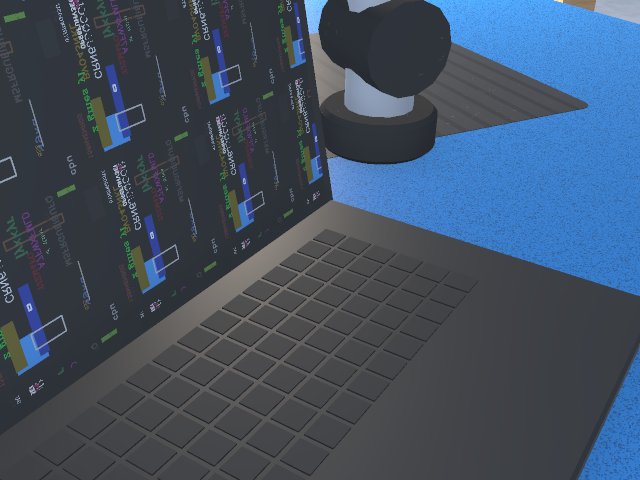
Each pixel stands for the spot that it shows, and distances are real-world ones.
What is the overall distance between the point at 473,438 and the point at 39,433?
0.658ft

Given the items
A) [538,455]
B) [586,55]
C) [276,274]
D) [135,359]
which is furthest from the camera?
[586,55]

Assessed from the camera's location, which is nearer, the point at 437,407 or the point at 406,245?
the point at 437,407

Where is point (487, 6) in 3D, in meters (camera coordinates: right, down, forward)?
(0.244, -0.340, 1.124)

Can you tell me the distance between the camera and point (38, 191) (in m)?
0.35

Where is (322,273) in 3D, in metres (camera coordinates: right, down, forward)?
(0.002, 0.021, 0.475)

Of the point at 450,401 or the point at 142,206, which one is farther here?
the point at 142,206

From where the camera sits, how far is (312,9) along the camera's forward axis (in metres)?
1.09

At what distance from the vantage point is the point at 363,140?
2.070 ft

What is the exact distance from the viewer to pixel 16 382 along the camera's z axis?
35.7 cm

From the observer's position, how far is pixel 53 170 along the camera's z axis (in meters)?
0.36

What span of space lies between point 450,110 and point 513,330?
1.216 feet

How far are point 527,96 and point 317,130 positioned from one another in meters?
0.34

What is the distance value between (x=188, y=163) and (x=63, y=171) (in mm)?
84

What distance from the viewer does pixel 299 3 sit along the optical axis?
0.50m

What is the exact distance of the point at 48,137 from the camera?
0.36 metres

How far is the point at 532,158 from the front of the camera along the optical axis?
662mm
